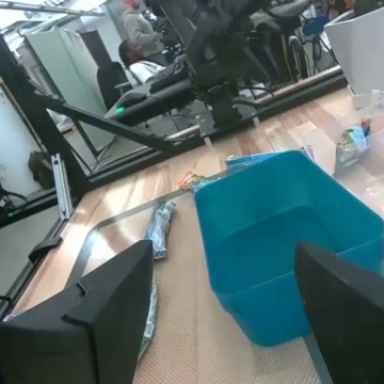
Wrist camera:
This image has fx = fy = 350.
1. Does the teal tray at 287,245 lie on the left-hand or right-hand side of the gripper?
right
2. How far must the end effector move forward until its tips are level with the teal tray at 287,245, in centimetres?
~21.9 centimetres
